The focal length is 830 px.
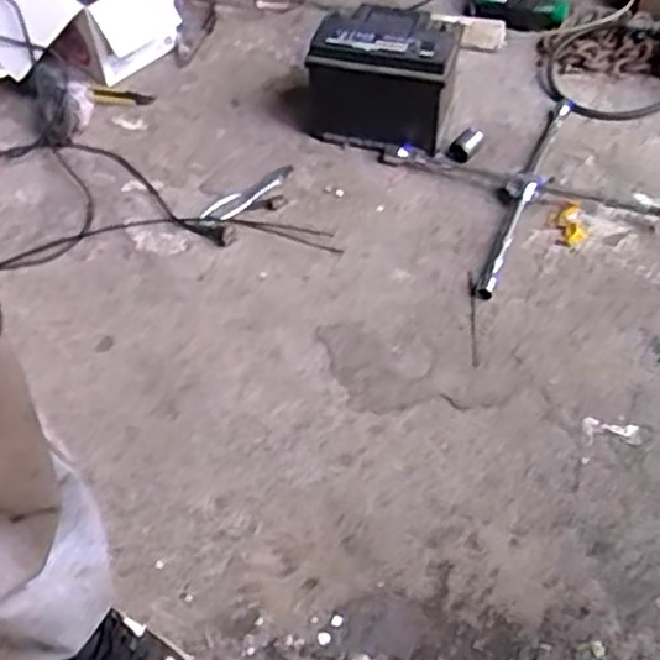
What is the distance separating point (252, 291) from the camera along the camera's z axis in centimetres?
138.2

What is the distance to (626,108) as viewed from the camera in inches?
63.75

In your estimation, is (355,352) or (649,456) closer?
(649,456)

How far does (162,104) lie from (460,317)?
0.848 meters

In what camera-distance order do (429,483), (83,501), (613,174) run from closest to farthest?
1. (83,501)
2. (429,483)
3. (613,174)

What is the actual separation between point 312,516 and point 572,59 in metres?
1.150

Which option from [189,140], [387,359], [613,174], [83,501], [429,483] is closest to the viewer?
[83,501]

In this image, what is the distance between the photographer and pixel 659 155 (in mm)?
1491

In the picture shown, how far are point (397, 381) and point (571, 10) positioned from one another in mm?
993

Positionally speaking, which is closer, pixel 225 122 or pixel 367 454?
pixel 367 454

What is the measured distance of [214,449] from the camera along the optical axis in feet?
3.813

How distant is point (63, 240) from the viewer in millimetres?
1469

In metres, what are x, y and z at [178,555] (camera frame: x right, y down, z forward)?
(-0.193, 0.287, 1.059)

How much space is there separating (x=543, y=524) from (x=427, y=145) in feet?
2.575

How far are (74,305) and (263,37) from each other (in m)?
0.851

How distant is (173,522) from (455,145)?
2.906 ft

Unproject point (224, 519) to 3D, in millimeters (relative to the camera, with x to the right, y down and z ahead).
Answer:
(-138, 247, 1084)

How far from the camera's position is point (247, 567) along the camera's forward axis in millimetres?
1047

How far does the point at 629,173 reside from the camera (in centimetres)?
149.6

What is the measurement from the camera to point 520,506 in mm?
1085

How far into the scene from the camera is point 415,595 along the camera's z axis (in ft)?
3.339

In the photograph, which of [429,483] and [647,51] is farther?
[647,51]

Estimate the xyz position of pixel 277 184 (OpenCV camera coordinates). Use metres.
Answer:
(-0.099, -0.273, 1.565)
